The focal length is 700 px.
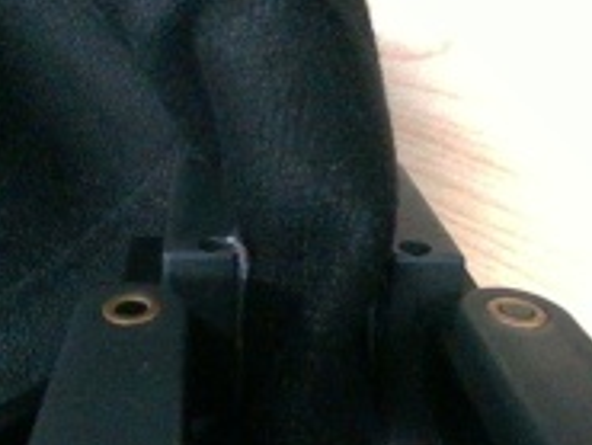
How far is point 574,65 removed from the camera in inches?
9.67

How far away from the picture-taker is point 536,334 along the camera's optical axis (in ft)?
0.242

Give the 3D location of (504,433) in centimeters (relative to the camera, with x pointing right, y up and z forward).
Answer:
(1.8, -1.8, 6.4)

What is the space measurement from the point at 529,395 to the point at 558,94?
0.667 ft

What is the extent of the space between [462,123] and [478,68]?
0.065 feet

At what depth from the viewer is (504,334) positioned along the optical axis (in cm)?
7.4

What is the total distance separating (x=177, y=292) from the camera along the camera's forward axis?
0.263ft

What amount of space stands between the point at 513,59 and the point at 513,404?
205 millimetres

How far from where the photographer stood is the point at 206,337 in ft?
0.269

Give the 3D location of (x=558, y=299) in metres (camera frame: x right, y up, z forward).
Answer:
(0.089, -0.026, 0.252)

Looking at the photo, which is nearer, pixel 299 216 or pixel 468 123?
pixel 299 216

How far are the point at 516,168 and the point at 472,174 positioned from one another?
1.5 centimetres

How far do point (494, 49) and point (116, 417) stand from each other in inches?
8.70

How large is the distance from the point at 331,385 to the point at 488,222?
18.3 centimetres

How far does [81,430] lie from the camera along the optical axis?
0.188ft

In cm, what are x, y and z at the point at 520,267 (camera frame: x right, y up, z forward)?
(7.6, -1.5, 25.3)

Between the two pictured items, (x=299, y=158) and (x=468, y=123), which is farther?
(x=468, y=123)

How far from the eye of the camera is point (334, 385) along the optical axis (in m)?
0.082

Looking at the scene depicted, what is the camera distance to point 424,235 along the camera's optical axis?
8.8cm

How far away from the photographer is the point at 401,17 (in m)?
0.252
